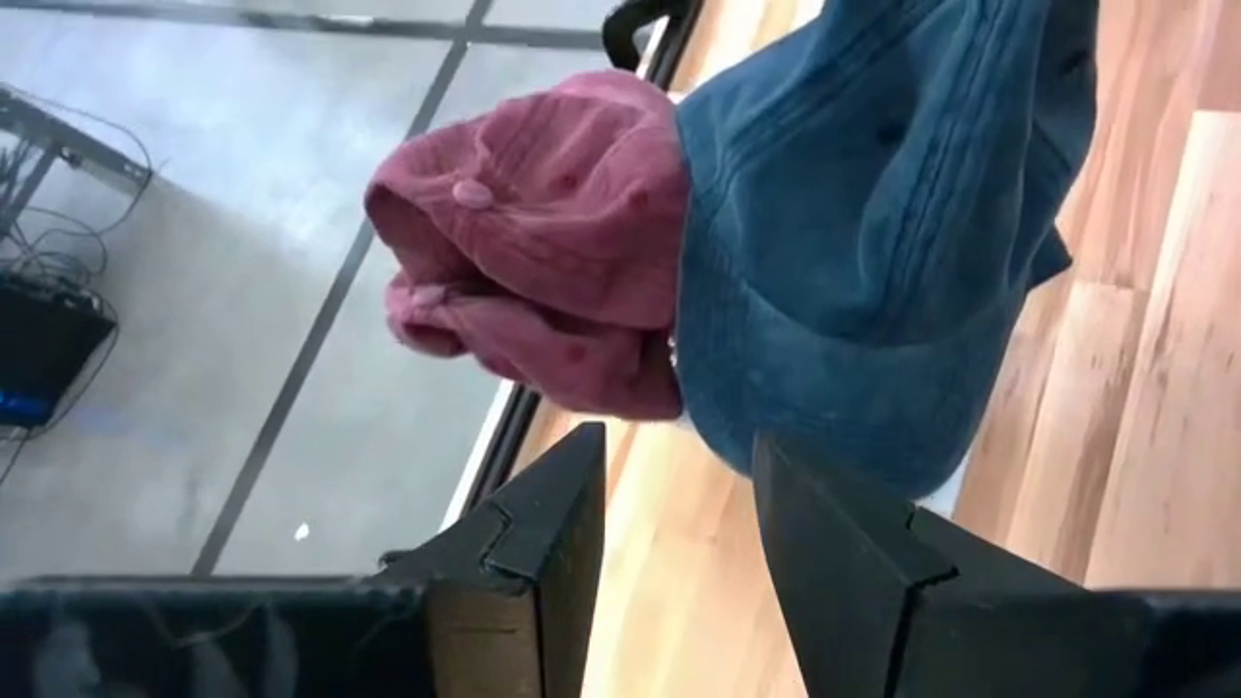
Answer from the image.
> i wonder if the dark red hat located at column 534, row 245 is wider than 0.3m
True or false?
false
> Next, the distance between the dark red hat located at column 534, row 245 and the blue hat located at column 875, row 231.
0.135m
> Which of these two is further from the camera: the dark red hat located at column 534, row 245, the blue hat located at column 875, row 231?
the dark red hat
